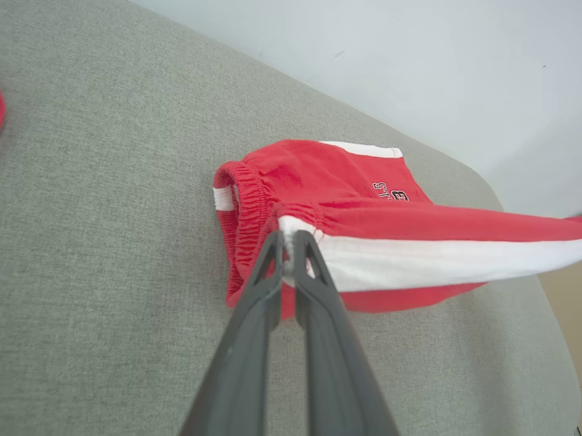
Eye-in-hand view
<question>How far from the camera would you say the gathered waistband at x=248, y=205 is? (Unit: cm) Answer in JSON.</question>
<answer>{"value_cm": 17.7}</answer>
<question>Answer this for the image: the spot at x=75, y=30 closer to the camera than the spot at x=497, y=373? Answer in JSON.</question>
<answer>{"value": true}</answer>
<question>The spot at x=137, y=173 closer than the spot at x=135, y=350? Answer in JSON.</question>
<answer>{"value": false}</answer>
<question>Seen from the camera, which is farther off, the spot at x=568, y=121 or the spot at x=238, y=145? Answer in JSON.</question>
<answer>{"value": "spot at x=568, y=121"}</answer>
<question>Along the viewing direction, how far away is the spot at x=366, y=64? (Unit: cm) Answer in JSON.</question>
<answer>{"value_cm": 53.2}</answer>
